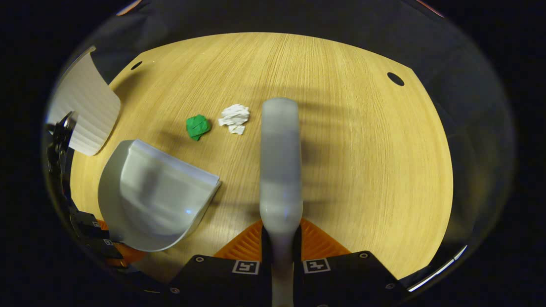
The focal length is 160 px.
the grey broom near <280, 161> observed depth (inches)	5
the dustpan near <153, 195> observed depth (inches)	7
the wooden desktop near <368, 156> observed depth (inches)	8
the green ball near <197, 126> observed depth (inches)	8
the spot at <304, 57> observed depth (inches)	12
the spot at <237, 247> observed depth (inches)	4
